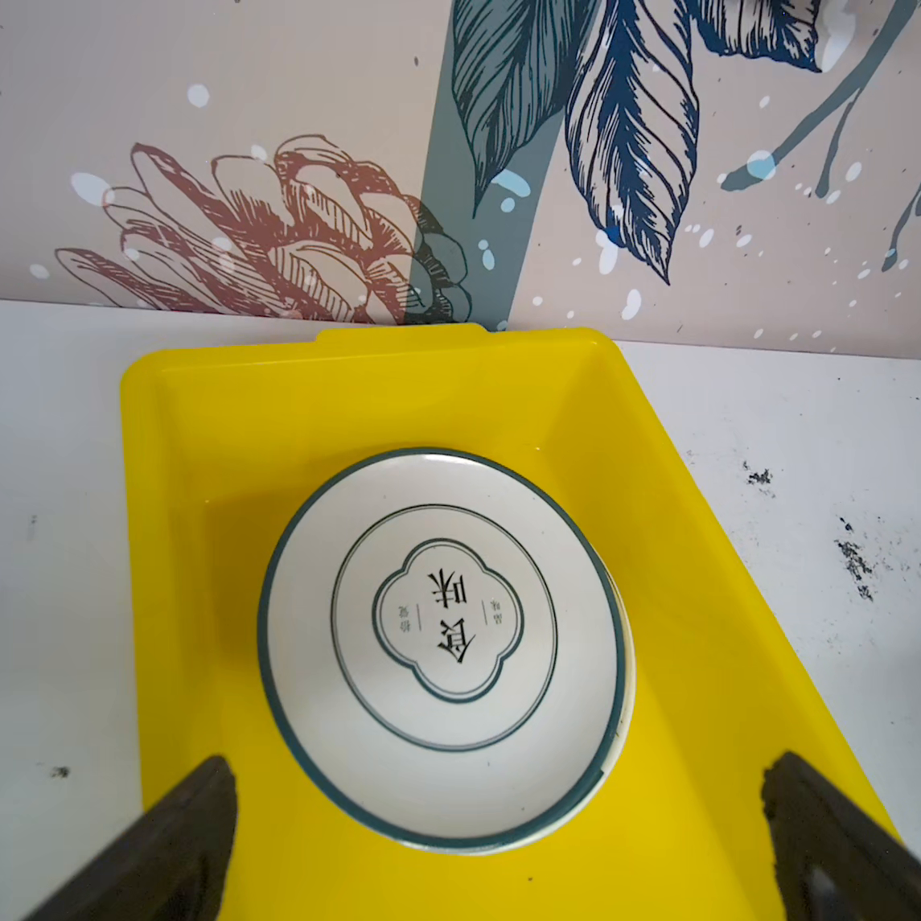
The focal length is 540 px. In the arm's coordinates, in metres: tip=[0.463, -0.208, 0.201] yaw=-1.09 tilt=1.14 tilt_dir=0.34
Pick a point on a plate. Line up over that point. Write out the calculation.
Plate: at (444, 644)
Where the gripper would land: (369, 865)
Offset right in the picture ≈ 0.022 m
Offset up in the picture ≈ 0.080 m
Picture right, in the arm's axes = (cos(yaw), sin(yaw)) = (cos(-1.09), sin(-1.09)) = (0.462, -0.887)
Picture up, in the arm's axes = (-sin(yaw), cos(yaw)) = (0.887, 0.462)
Move = offset right × picture right + offset up × picture up = 0.022 × (0.462, -0.887) + 0.080 × (0.887, 0.462) = (0.081, 0.017) m
Target = tip + move = (0.463, -0.208) + (0.081, 0.017) = (0.544, -0.191) m
Length of the move = √(0.081² + 0.017²) = 0.083 m
Lined up to begin with (within 0.02 m)? 0.083 ≥ 0.02, so no
